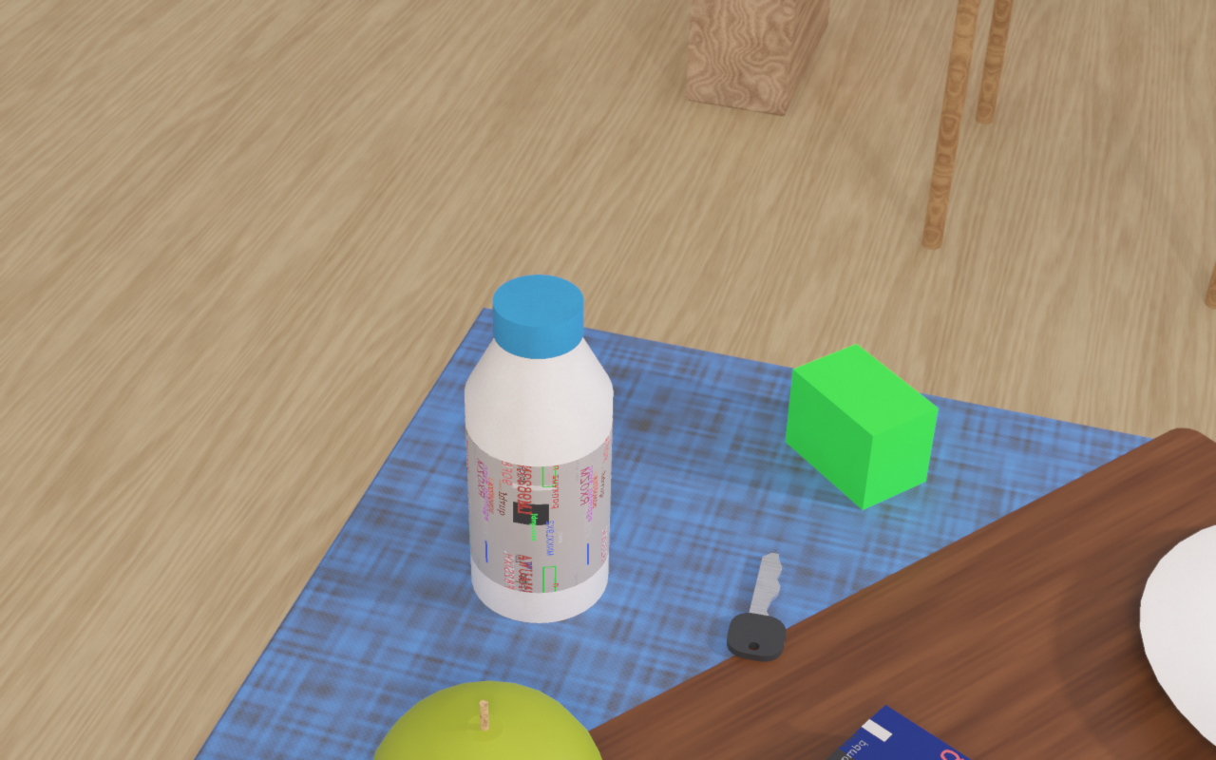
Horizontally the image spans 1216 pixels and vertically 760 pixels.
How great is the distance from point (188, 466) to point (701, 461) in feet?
4.638

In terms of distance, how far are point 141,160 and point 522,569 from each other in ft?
6.856

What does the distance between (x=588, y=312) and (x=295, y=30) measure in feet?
3.062

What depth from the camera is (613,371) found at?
0.751m

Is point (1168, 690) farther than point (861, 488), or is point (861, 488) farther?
point (861, 488)

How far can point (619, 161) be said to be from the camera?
8.481ft

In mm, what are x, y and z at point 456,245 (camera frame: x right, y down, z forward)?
(-207, -183, 2398)

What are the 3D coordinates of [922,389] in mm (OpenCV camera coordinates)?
(387, 11, 2162)

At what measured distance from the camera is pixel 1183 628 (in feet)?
2.028

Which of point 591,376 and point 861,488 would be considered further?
point 861,488

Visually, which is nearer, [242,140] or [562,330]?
[562,330]

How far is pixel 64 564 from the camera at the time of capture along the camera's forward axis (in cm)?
188.5

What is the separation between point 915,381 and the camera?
217.4 centimetres

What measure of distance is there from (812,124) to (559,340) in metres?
2.173

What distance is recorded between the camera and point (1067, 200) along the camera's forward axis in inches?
99.28

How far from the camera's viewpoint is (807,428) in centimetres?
69.8

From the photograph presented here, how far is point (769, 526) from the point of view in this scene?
674 mm
